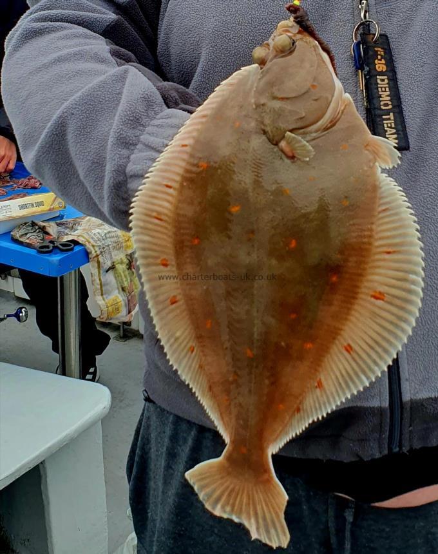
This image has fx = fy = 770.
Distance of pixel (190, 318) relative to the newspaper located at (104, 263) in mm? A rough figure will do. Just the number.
1164
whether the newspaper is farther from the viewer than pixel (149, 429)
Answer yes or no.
Yes.
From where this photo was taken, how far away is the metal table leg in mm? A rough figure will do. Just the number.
2095
